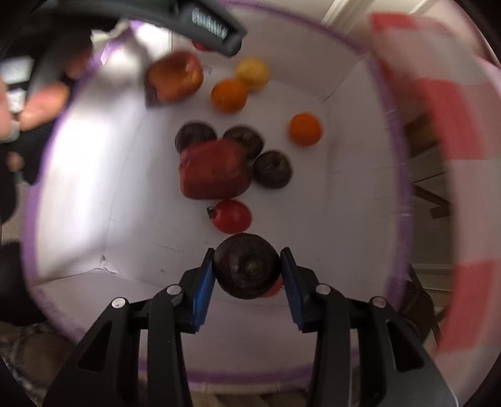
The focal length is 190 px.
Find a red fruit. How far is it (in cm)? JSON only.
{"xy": [232, 216], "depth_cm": 17.1}
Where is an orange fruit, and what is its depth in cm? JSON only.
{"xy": [228, 95], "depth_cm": 18.9}
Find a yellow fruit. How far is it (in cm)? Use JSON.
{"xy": [253, 71], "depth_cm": 19.0}
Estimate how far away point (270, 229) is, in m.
0.205
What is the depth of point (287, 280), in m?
0.097
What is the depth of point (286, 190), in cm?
21.2
